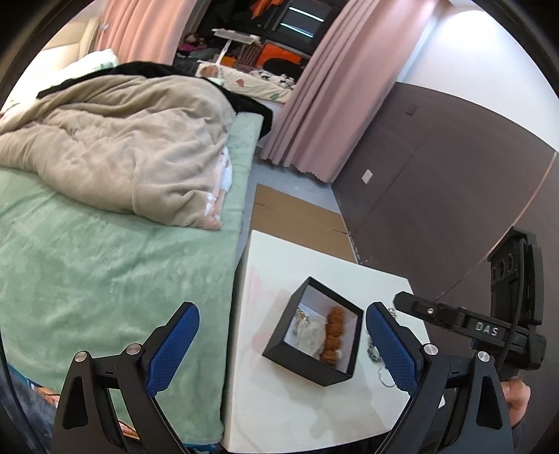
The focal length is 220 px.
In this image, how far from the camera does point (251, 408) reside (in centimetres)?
19.1

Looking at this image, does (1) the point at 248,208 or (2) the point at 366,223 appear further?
(2) the point at 366,223

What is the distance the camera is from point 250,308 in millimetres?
290

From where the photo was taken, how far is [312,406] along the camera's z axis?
0.217 meters

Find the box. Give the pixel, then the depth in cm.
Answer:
(314,363), 21.5 cm

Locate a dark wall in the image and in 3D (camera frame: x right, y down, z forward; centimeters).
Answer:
[437,182], at (76.4, -29.8, 82.0)

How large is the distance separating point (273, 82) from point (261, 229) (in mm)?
1194

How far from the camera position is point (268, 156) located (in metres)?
1.631

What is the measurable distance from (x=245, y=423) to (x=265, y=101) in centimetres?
179.2

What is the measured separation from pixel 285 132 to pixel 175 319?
164.4cm

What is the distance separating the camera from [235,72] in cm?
123.9

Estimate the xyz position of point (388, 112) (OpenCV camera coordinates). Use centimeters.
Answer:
(82.5, -100.0, 127.8)

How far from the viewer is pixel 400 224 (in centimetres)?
101.8

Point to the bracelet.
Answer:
(334, 332)

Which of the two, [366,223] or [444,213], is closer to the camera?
[444,213]

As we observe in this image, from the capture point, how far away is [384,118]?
132.6 cm

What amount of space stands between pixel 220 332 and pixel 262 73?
6.222 feet

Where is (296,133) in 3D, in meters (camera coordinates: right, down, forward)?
(0.118, -0.845, 1.513)

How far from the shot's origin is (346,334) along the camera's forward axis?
293 mm

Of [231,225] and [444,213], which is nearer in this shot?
[231,225]

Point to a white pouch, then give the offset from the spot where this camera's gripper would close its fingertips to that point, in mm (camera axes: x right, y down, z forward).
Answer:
[309, 334], offset (39, 89, 142)
